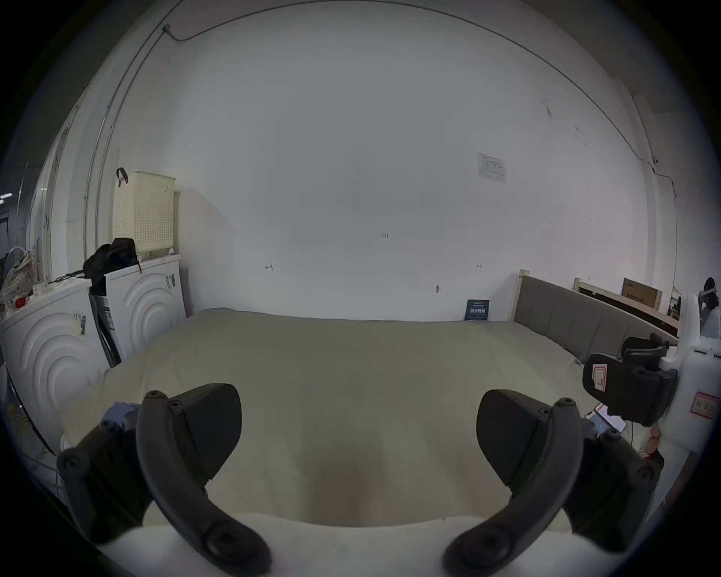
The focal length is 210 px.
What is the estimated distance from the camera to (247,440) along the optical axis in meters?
0.357

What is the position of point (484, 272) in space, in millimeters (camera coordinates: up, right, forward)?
(102, 764, 1173)

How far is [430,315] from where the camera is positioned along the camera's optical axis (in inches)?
48.10

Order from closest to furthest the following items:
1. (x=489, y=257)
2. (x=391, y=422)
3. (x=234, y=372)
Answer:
(x=391, y=422) < (x=234, y=372) < (x=489, y=257)

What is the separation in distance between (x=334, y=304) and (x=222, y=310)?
689mm

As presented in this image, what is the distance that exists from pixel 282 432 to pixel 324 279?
2.739 ft

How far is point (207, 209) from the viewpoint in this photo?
1.006m

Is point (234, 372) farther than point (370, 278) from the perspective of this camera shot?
No

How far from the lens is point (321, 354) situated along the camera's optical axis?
77.3 cm

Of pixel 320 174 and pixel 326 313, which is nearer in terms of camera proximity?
pixel 320 174

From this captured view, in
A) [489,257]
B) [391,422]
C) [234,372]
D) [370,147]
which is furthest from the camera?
[489,257]

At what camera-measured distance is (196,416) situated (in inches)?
2.06

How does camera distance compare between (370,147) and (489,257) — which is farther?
(489,257)

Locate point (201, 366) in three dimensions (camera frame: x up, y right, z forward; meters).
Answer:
(-0.269, -0.557, 0.572)

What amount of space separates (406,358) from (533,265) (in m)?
1.196

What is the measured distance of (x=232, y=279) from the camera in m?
1.117

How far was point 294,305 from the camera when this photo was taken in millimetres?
1168

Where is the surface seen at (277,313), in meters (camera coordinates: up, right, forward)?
(-0.138, -0.486, 1.175)

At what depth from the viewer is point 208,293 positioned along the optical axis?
113.1cm

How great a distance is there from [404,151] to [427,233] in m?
0.476

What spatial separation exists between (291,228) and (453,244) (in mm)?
901

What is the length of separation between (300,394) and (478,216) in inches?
49.61

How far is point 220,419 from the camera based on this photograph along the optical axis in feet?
0.213
